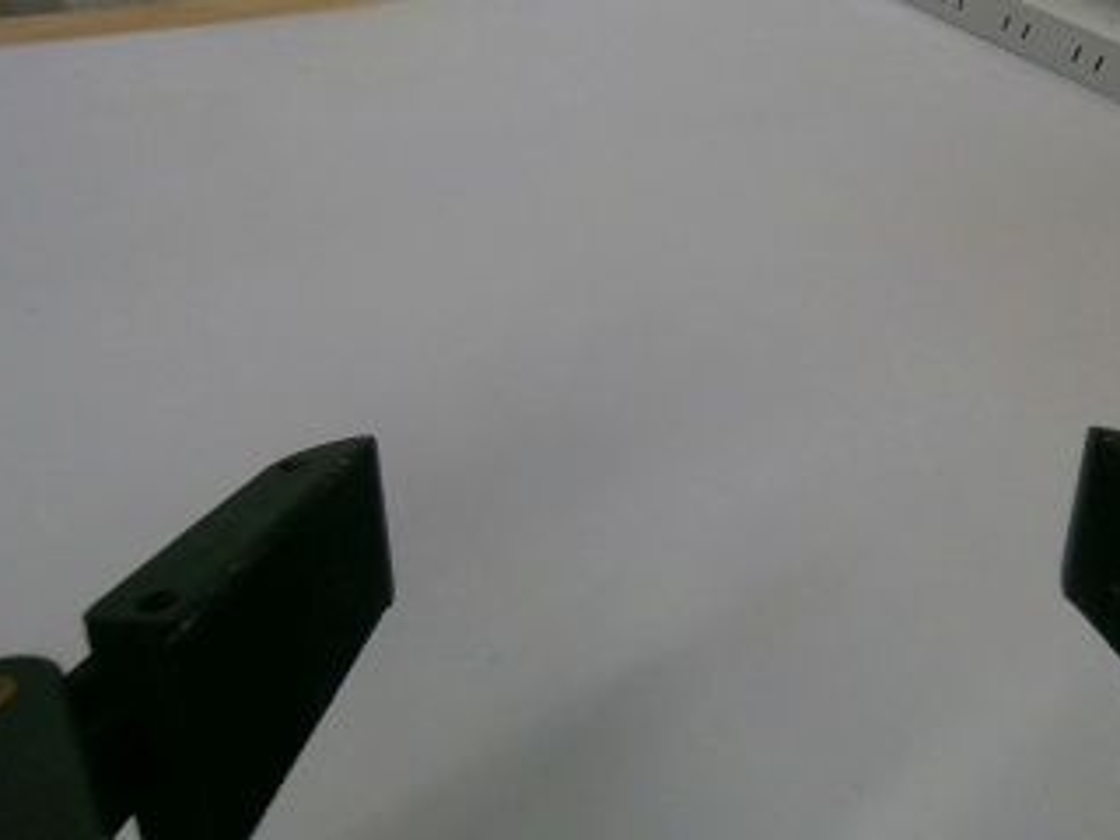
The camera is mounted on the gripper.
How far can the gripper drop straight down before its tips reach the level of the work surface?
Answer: The tips are 6 cm up.
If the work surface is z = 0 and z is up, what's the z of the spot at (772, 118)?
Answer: It's 0 cm up.
